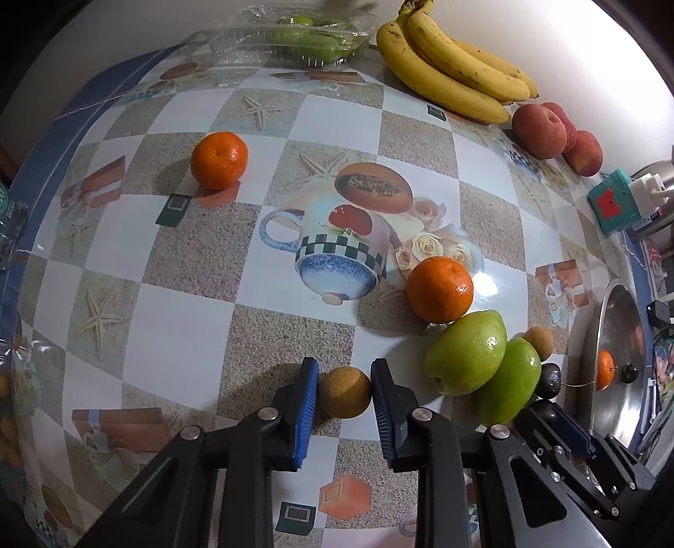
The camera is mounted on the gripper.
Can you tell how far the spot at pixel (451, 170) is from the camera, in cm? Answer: 17.4 cm
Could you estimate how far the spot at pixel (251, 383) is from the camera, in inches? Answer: 4.8 in
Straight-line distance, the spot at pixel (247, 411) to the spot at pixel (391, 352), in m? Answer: 0.084 m
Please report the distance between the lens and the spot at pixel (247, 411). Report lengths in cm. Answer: 11.9 cm
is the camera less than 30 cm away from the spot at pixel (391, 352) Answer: yes
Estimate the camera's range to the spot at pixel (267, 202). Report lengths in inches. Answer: 5.8 in
